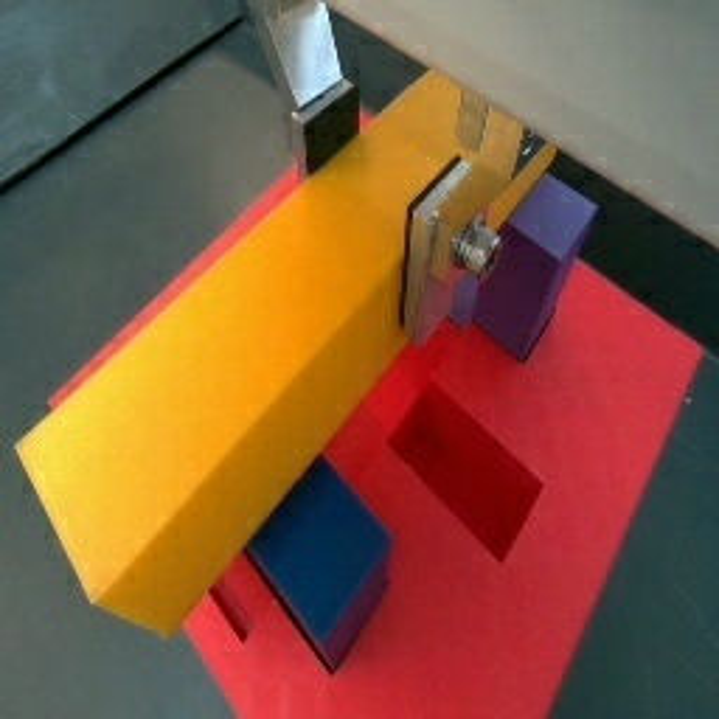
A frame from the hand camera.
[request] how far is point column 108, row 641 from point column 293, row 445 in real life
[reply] 6.8 inches
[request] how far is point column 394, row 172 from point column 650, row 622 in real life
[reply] 8.3 inches
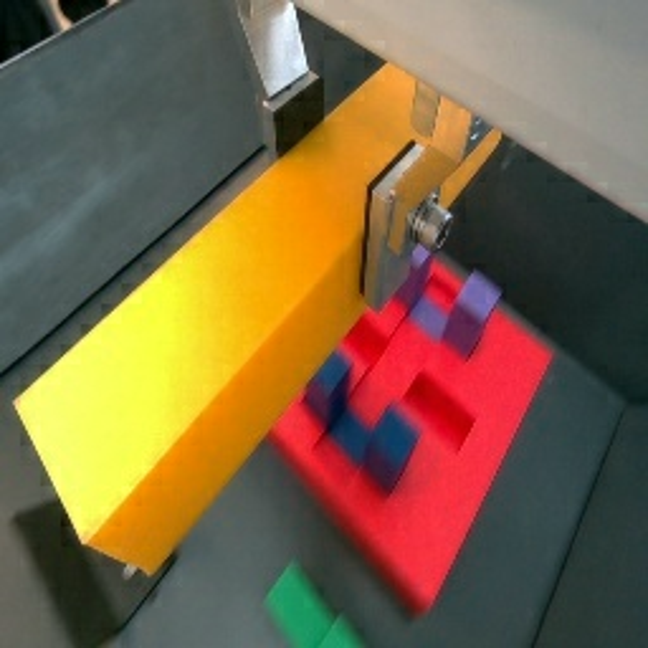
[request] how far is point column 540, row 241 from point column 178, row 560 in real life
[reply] 17.2 inches
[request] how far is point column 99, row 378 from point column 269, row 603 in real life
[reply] 10.5 inches
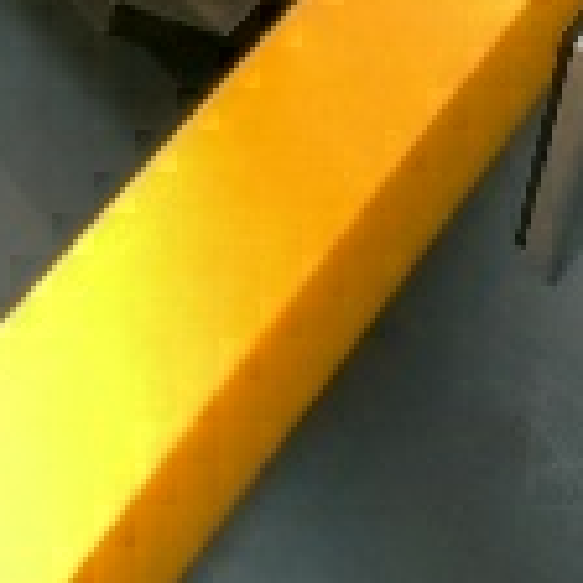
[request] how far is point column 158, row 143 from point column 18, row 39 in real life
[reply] 2.0 inches
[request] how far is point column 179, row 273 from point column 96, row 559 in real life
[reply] 1.5 inches
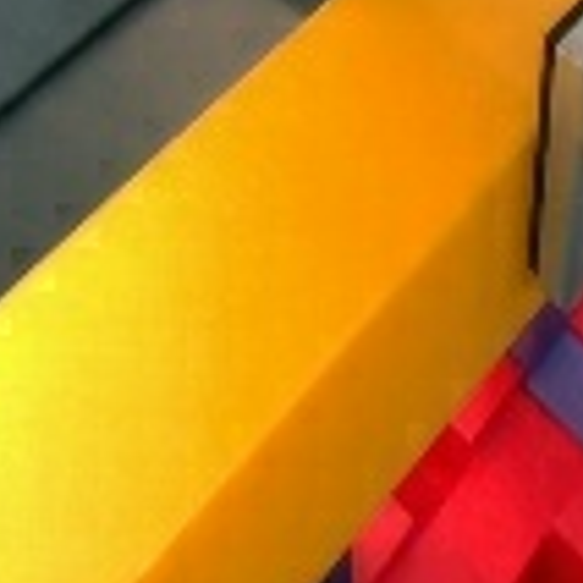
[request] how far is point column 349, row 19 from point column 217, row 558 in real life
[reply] 2.6 inches
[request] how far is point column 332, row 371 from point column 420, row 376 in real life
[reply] 0.9 inches
